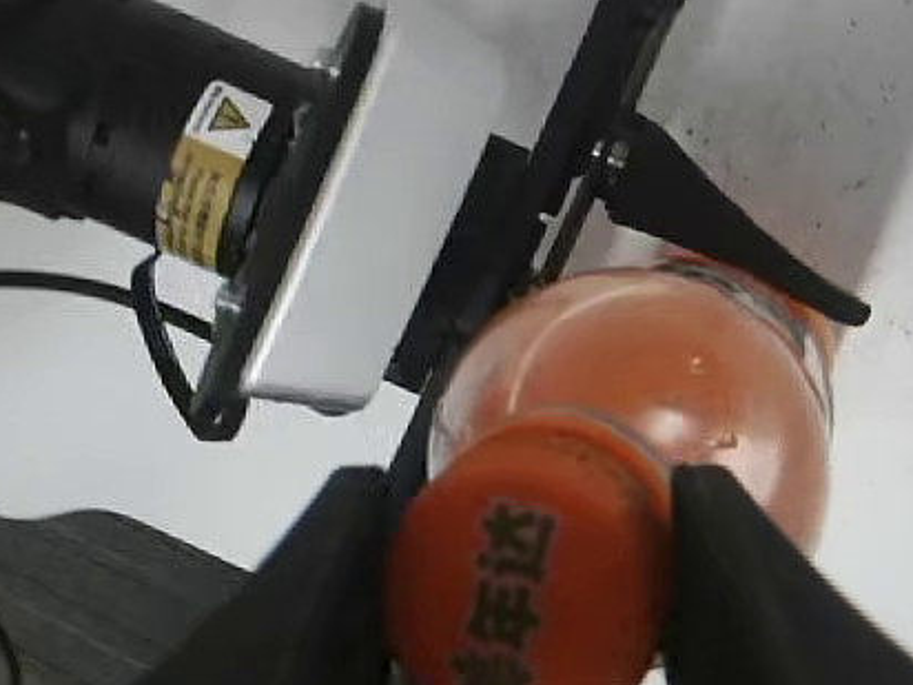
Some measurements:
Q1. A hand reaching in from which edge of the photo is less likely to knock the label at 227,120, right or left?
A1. right

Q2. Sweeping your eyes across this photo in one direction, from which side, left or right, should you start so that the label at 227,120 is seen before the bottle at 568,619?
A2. left

